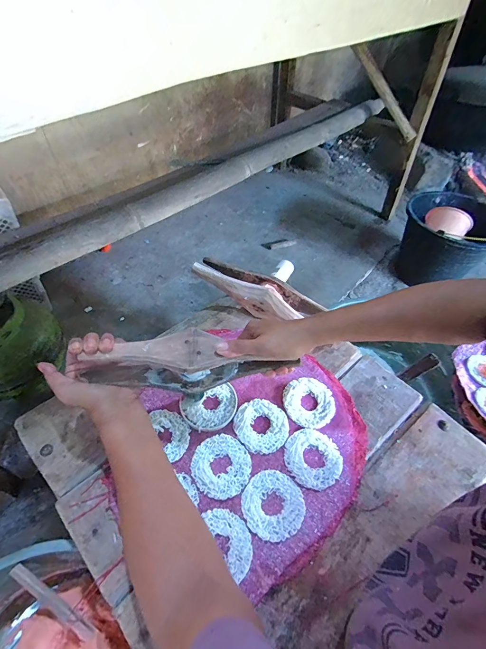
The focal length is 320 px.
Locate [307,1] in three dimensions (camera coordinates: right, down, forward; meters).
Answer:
(0.109, -0.544, 0.536)

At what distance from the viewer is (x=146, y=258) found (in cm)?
123.4

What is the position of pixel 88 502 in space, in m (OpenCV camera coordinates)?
(-0.199, 0.230, 0.411)

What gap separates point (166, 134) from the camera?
1214 millimetres

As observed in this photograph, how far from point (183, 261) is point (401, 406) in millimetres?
925

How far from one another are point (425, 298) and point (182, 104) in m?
1.200

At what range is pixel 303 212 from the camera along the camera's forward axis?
1.479 meters

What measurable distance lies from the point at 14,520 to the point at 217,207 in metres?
1.299

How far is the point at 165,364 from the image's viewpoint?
38.2cm

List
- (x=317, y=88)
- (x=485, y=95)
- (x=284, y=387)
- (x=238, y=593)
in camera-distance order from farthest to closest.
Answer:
(x=317, y=88) → (x=485, y=95) → (x=284, y=387) → (x=238, y=593)

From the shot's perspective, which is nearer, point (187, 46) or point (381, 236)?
point (187, 46)

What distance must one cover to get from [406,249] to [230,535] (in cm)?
107.6

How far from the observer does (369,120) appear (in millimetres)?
1229

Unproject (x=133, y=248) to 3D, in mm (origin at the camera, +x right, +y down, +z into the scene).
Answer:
(-443, -307, 1282)

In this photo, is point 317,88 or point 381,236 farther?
point 317,88

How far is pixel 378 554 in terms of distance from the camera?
39.4 cm

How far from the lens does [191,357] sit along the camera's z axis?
386 mm

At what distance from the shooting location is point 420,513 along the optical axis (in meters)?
0.425

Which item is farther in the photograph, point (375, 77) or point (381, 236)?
point (381, 236)

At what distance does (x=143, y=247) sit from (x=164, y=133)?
434 mm

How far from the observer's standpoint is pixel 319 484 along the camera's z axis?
0.435 meters

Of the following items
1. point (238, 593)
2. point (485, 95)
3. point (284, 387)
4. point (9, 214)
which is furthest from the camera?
point (485, 95)

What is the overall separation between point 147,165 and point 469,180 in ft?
5.073
